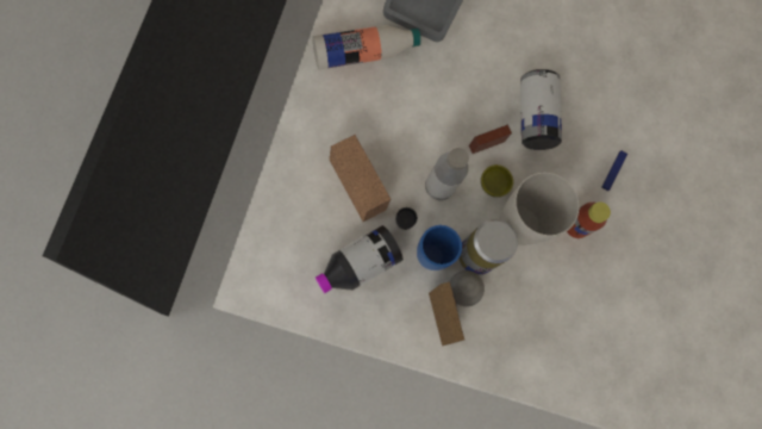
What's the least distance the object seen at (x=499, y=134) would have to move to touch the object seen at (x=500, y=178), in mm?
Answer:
33 millimeters
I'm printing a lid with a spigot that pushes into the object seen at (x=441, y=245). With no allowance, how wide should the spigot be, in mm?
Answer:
56 millimeters
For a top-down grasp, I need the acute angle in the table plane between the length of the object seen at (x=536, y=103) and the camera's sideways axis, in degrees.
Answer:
88 deg
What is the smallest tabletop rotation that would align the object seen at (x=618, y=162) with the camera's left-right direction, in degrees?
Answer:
60 deg
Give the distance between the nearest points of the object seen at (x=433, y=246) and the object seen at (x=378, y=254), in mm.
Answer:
22 millimeters
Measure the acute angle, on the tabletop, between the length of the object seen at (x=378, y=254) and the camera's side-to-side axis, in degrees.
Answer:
31 deg
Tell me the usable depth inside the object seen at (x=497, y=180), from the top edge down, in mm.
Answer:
15 millimeters
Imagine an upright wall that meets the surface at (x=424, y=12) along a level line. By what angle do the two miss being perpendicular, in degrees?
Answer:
0 deg
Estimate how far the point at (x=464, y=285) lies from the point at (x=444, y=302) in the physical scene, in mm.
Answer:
71 millimeters
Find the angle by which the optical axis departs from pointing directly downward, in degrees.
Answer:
15 deg
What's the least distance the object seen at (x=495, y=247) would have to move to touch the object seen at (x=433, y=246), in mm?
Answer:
13 millimeters
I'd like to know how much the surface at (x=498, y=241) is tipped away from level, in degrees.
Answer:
0 deg
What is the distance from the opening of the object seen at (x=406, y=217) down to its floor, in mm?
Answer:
15 millimeters
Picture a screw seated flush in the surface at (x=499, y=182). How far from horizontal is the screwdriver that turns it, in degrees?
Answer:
89 deg
